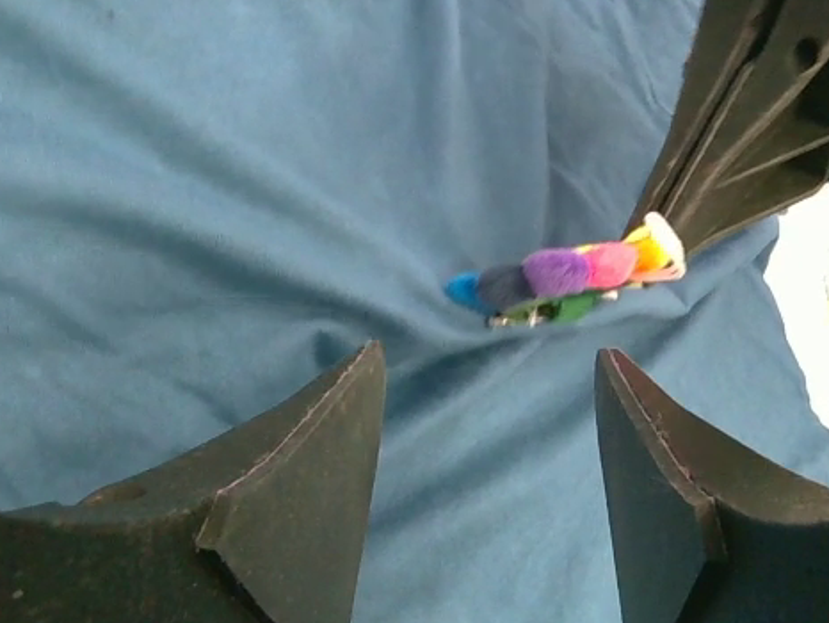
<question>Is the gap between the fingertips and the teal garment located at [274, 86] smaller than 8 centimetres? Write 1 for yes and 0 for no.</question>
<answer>0</answer>
